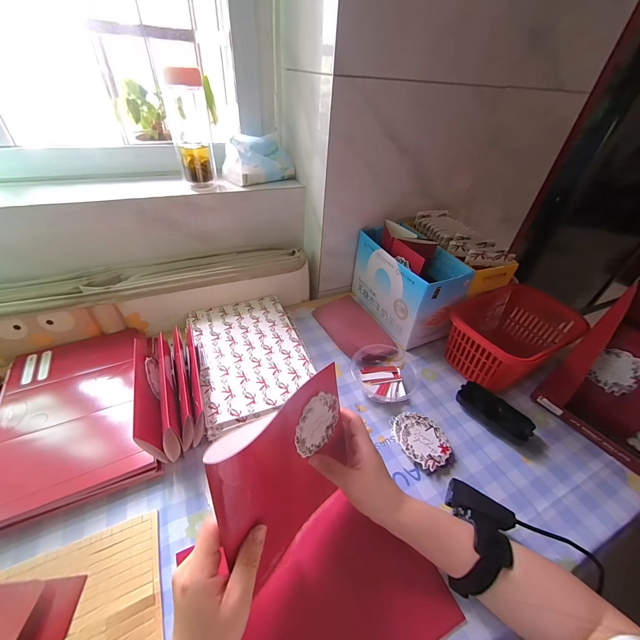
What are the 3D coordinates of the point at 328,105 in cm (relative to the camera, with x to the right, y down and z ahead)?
(1.3, -33.9, 47.2)

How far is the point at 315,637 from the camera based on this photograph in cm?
28.6

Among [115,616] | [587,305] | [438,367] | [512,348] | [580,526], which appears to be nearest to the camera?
[115,616]

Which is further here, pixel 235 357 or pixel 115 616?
pixel 235 357

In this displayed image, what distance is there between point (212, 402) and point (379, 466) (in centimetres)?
24.9

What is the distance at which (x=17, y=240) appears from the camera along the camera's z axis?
508 mm

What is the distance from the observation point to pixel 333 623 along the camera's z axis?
29.4cm

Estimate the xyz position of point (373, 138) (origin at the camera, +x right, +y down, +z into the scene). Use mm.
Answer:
(93, -318, 520)

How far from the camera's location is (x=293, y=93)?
1.900 ft

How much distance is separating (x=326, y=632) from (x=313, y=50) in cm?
76.1

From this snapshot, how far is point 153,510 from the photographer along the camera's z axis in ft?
1.170

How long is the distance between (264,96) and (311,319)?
18.82 inches

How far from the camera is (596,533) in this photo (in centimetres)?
37.2

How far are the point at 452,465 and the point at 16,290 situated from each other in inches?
29.46

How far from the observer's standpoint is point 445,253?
57.4cm

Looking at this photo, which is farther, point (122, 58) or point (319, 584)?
point (122, 58)

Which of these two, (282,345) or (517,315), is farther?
(517,315)

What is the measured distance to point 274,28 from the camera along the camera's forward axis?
0.559 m

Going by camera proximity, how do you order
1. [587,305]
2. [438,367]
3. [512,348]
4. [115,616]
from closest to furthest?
[115,616] < [438,367] < [512,348] < [587,305]

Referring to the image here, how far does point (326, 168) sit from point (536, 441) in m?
0.565

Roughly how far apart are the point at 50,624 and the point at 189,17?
1095mm

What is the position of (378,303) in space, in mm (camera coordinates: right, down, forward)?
(125, -34, 640)

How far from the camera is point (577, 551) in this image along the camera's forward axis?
1.147 feet
